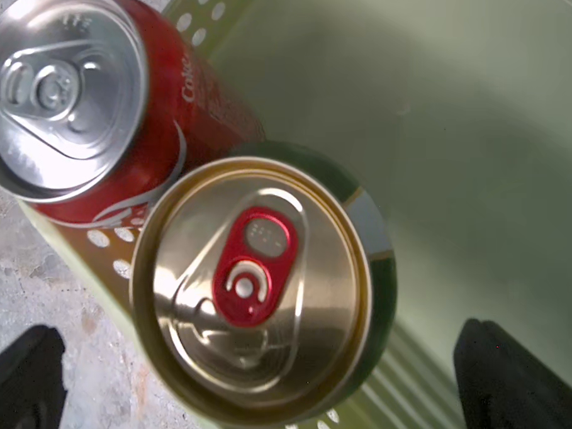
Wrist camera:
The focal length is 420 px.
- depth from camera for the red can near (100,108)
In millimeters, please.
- 105 millimeters.
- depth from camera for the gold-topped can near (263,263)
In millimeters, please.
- 89 millimeters.
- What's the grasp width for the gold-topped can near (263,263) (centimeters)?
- 5.7 centimeters.
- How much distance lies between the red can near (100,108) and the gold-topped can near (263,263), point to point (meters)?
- 0.054 meters.
